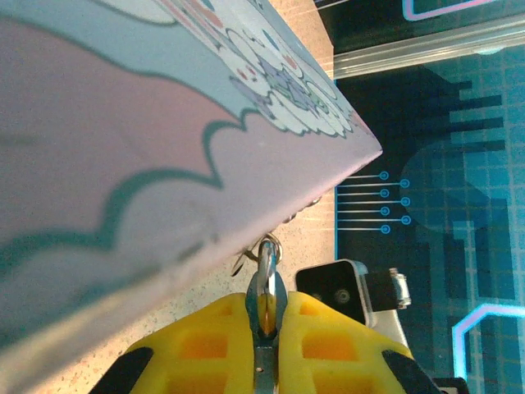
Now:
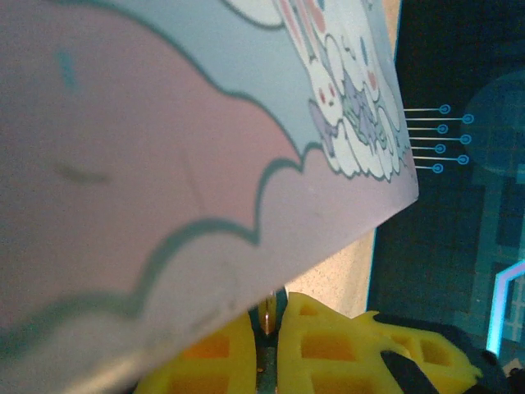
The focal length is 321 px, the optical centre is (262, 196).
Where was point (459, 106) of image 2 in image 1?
[396, 172]
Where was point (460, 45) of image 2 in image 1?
[389, 120]
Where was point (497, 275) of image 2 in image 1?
[453, 328]
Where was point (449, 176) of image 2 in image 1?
[396, 236]
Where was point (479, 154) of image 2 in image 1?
[419, 214]
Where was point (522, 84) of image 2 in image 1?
[443, 153]
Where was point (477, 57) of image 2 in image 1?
[404, 130]
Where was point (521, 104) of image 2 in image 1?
[445, 169]
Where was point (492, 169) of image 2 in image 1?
[432, 227]
